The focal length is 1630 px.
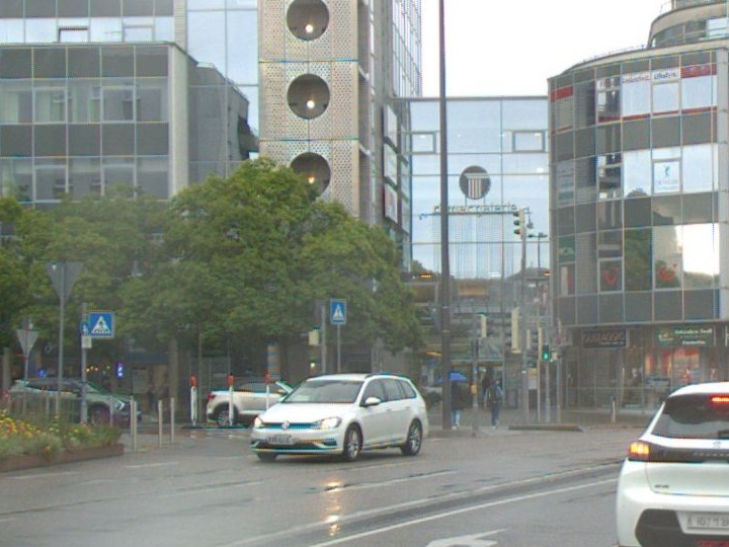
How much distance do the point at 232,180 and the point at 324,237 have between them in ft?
16.3

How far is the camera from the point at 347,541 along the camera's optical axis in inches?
589

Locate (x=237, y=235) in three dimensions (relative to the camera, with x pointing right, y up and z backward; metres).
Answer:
(-5.26, 1.51, -69.39)

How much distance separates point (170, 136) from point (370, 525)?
63467 millimetres

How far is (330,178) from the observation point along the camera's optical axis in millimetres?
79927

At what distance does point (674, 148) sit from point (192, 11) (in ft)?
79.3

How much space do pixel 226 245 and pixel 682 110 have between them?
2257 centimetres

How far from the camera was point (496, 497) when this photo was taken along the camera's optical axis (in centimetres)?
1967

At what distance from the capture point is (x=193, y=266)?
6799cm

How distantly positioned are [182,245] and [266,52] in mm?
9712

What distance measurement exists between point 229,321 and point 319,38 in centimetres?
1885

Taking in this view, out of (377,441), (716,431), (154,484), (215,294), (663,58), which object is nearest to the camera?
(716,431)

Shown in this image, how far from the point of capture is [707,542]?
11.3m

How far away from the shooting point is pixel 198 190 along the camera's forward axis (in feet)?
236

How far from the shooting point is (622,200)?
77373 millimetres

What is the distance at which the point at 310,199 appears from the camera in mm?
72340

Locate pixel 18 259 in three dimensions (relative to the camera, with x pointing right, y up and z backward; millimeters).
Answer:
(-14723, 535, -72456)

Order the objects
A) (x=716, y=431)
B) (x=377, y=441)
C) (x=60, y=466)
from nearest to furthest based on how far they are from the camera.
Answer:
(x=716, y=431) < (x=60, y=466) < (x=377, y=441)

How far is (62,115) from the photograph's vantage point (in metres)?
79.7

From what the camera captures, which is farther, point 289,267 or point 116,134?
point 116,134

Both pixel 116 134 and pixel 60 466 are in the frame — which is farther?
pixel 116 134

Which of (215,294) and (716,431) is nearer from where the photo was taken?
(716,431)

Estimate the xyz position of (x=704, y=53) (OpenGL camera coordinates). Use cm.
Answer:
(1569, 977, -7496)
